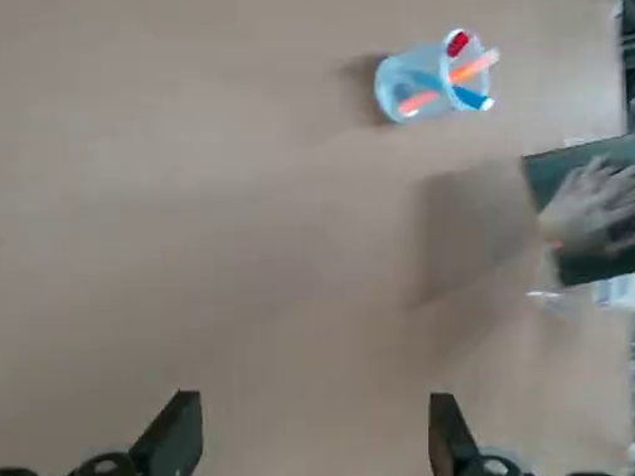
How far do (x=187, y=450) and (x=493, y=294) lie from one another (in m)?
0.70

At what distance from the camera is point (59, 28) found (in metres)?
0.38

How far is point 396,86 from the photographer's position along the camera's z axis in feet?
1.95

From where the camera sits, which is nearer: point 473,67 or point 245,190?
point 245,190

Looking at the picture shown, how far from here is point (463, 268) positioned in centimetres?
70.8

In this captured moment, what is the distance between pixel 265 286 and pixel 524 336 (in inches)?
21.66

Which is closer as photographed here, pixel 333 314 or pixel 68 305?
pixel 68 305

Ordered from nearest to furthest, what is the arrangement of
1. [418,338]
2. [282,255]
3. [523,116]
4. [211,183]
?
[211,183]
[282,255]
[418,338]
[523,116]

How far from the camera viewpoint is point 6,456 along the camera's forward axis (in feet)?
1.16

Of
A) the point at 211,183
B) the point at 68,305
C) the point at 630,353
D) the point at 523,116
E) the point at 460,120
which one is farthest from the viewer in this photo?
the point at 630,353

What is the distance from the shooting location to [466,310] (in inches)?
28.21

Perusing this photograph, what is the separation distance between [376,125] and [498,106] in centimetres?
28.9

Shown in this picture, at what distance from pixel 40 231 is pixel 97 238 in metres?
0.04

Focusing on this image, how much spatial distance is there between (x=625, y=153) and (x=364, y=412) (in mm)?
439

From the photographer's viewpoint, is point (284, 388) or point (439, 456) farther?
point (284, 388)

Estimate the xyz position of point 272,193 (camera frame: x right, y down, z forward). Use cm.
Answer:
(-4.4, -4.5, 49.6)

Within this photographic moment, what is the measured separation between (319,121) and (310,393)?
296 mm

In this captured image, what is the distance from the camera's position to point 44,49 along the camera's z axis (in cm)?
36.9

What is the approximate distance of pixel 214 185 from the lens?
0.46 m

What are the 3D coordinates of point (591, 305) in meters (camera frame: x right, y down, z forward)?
(0.591, 0.146, 1.016)

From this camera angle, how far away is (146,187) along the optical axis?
0.42 m

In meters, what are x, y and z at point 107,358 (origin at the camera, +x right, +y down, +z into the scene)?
(-0.167, 0.096, 0.396)

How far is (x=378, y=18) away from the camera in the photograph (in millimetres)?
591
